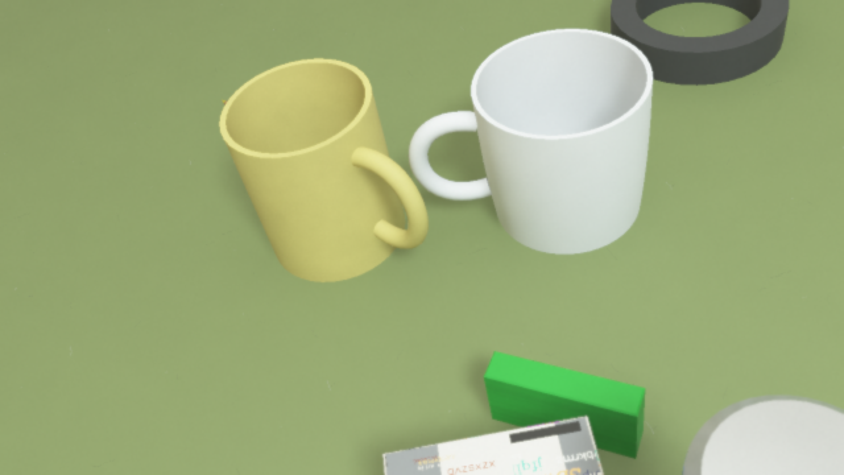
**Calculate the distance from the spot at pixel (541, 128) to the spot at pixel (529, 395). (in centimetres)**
18.0

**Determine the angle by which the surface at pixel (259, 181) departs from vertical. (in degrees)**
0

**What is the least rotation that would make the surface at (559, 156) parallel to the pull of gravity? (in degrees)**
0

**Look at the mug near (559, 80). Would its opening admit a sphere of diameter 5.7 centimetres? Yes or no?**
Yes.

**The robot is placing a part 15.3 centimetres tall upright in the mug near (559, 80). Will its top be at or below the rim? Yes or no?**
No.

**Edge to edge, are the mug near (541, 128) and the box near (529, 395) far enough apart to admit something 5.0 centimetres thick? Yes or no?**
Yes.

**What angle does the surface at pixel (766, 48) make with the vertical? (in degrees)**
0

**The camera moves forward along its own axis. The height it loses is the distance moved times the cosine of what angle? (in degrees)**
44

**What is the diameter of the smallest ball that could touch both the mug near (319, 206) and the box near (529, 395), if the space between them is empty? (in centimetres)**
7.6

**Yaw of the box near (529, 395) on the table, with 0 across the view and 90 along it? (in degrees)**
23

